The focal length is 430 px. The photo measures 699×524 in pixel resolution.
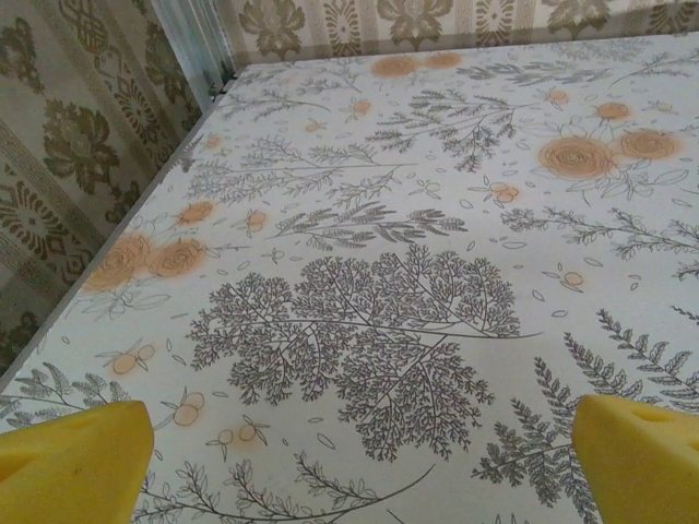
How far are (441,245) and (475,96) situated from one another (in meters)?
0.151

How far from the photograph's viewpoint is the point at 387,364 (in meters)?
0.182

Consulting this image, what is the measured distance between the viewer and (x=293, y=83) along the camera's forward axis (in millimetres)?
374

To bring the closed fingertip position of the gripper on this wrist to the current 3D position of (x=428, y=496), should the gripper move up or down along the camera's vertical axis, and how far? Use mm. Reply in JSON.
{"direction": "down", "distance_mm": 47}

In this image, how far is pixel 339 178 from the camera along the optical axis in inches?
10.77

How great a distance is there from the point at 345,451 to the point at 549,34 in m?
0.388

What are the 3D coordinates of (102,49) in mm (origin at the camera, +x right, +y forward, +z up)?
(-204, 341, 173)

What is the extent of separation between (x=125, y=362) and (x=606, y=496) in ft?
0.663

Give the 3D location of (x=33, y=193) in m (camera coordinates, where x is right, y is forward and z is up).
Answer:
(-0.223, 0.293, 0.048)

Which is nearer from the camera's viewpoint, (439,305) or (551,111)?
(439,305)

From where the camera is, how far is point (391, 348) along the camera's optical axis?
0.187m

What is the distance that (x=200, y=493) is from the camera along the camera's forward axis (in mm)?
159

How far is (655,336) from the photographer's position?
17.0cm

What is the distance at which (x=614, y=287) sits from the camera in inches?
7.42

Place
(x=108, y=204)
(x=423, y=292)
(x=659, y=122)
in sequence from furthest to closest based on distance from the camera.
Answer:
(x=108, y=204), (x=659, y=122), (x=423, y=292)

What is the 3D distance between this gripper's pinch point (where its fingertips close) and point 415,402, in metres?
0.082

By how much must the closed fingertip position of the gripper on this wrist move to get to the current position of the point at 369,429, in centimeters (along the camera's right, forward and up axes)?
(0.5, 7.1, -3.1)

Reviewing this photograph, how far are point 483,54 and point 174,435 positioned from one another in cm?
35.4

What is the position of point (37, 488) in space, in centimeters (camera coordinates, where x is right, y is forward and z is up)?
(-4.7, 6.3, -3.4)

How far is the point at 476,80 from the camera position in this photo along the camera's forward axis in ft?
1.071

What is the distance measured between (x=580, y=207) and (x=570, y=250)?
0.105 ft

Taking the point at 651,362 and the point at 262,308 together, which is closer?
the point at 651,362

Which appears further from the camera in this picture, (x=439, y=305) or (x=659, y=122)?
(x=659, y=122)

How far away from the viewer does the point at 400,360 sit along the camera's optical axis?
0.183m

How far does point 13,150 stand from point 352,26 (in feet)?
0.984

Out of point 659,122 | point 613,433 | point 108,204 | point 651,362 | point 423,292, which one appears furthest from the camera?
point 108,204

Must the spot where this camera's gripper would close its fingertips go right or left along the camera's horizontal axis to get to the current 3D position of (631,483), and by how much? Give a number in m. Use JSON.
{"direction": "right", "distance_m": 0.048}
